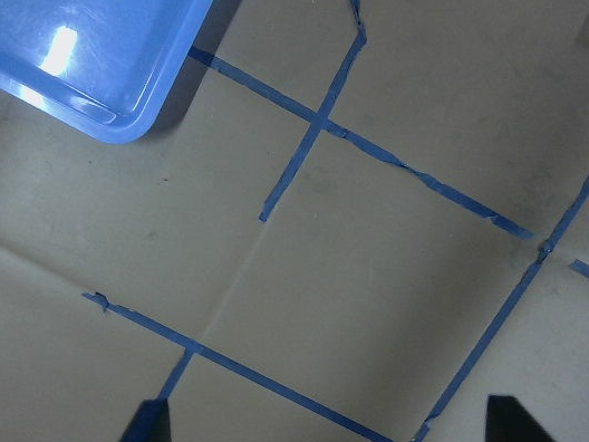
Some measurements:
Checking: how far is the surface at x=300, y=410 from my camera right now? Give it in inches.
19.9
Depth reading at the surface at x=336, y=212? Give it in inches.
18.3
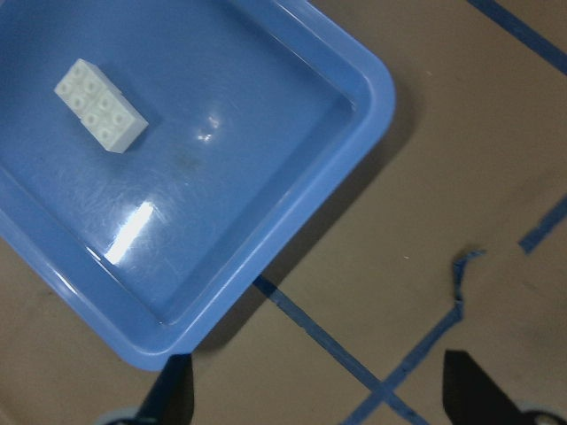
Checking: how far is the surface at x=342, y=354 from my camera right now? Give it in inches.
11.5
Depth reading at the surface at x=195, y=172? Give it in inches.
12.1
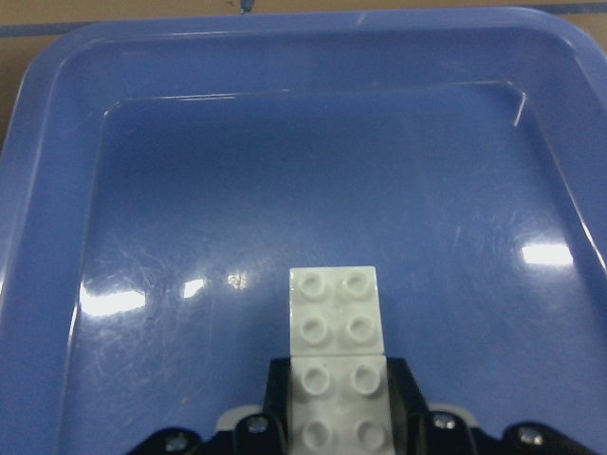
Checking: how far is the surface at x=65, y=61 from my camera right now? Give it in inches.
7.8
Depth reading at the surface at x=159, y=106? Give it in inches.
8.8
